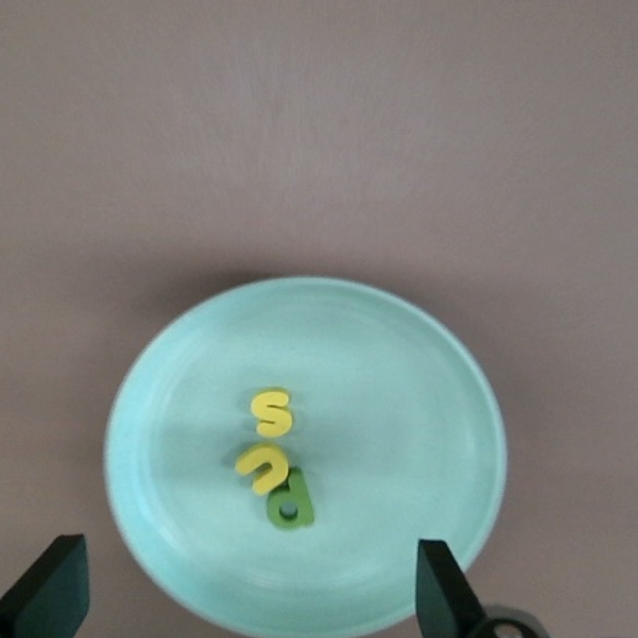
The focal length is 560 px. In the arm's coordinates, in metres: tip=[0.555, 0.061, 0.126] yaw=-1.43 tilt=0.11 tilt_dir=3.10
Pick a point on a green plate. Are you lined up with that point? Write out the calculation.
Green plate: pixel (408, 420)
Where the gripper would land: (275, 411)
Error right in the picture ≈ 0.070 m
Error up in the picture ≈ -0.007 m
Picture right, in the arm's axes = (cos(yaw), sin(yaw)) = (cos(-1.43), sin(-1.43)) = (0.140, -0.990)
Picture up, in the arm's axes = (-sin(yaw), cos(yaw)) = (0.990, 0.140)
Move = error right × picture right + error up × picture up = 0.070 × (0.140, -0.990) + (-0.007) × (0.990, 0.140) = (0.003, -0.070) m
Target = tip + move = (0.555, 0.061) + (0.003, -0.070) = (0.558, -0.009) m
Distance to move = √(0.003² + (-0.070)²) = 0.070 m
Lined up (within 0.02 m)? 0.070 ≥ 0.02, so no
